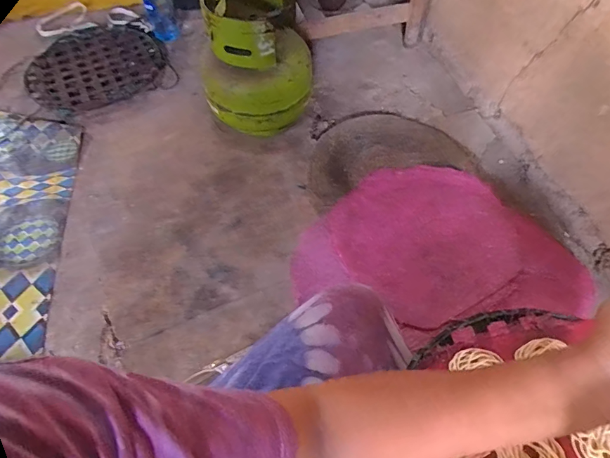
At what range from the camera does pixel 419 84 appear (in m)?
1.138

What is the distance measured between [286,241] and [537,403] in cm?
57.6

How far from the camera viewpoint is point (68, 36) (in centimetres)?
105.1

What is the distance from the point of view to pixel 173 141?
38.19 inches

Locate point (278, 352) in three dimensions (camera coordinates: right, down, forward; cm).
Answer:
(-3.2, 14.9, 47.7)

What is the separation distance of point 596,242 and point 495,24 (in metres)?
0.542

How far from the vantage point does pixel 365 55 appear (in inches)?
47.83

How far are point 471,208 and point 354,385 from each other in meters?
0.618

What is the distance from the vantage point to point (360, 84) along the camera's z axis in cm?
118.2

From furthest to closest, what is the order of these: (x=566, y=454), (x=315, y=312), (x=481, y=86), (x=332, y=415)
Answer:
(x=481, y=86), (x=315, y=312), (x=566, y=454), (x=332, y=415)

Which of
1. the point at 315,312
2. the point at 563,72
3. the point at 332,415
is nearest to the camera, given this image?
the point at 332,415

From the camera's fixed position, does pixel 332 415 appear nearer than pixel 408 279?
Yes

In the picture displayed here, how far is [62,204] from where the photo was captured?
2.880 ft

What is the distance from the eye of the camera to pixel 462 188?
87.9 cm

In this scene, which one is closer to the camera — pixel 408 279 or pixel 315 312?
pixel 315 312

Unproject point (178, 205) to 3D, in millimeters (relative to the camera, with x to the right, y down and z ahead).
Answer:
(-276, -52, 870)

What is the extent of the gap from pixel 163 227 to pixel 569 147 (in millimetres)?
846

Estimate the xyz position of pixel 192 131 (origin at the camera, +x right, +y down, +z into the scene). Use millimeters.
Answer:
(-278, -243, 987)

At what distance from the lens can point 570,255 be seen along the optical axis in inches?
30.28

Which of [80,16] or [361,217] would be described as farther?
[80,16]

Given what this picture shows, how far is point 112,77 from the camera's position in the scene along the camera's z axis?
99.8cm

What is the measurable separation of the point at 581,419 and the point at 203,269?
638mm

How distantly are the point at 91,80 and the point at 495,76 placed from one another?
1005 millimetres
